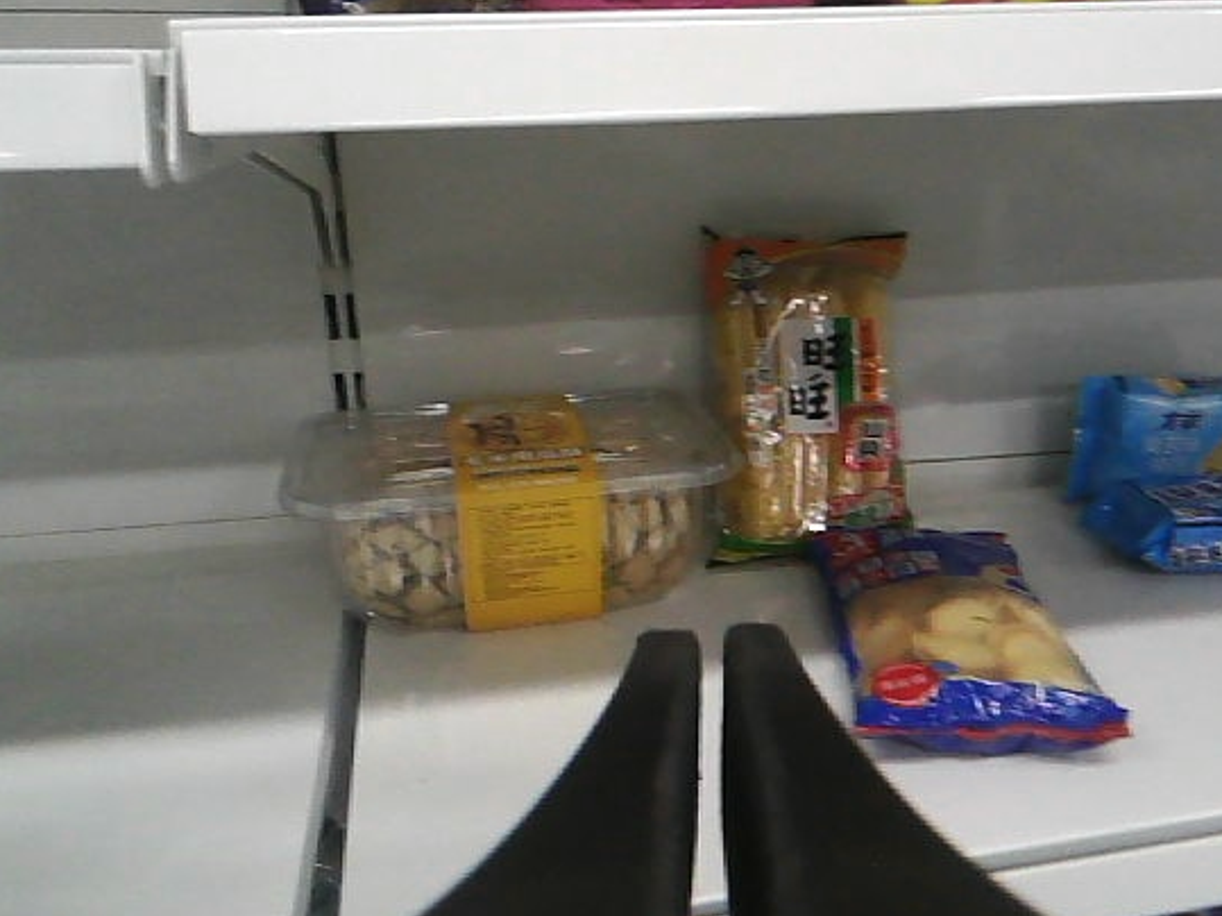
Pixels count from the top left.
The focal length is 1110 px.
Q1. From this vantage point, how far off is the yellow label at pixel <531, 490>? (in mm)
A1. 571 millimeters

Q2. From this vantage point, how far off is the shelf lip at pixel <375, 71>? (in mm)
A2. 310 millimeters

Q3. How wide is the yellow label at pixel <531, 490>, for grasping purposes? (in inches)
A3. 2.8 inches

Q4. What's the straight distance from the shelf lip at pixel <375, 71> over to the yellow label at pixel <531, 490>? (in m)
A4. 0.292 meters

